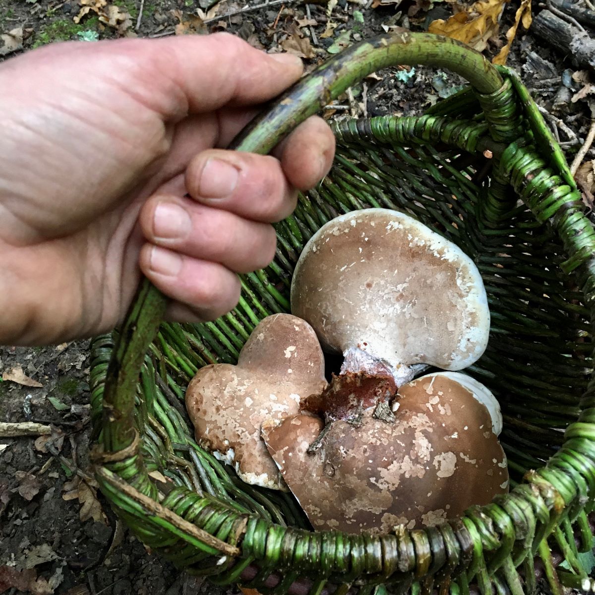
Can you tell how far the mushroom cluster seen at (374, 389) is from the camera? 47.0 centimeters
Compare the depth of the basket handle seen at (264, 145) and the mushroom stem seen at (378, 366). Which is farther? The mushroom stem
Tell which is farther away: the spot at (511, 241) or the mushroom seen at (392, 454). The spot at (511, 241)
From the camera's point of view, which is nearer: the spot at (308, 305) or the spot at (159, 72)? The spot at (159, 72)
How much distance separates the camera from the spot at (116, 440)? 37.4 centimeters
